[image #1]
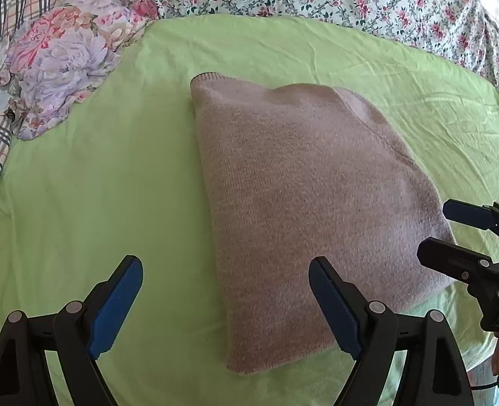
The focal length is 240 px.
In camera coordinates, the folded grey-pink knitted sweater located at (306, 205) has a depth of 16.5 cm.
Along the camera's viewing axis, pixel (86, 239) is 18.9 cm out.
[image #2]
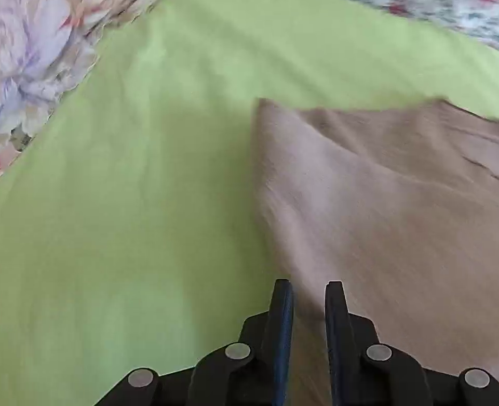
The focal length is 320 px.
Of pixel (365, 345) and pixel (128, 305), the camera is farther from pixel (128, 305).
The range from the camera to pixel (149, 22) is 31.3 cm.
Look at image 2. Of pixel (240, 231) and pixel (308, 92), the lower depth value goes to pixel (240, 231).
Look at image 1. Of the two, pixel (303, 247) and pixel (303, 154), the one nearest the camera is pixel (303, 247).
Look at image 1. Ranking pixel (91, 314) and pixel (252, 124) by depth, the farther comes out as pixel (252, 124).
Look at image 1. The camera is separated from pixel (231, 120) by 21.1 cm.
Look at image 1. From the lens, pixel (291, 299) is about 14.4 cm away.
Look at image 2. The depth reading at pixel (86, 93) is 26.1 cm.
